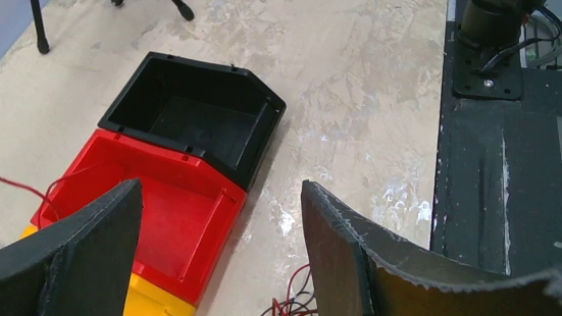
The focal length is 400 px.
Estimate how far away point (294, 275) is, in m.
0.388
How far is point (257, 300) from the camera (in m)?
0.383
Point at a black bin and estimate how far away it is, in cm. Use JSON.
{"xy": [207, 110], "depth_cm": 52.8}
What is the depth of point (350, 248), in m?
0.085
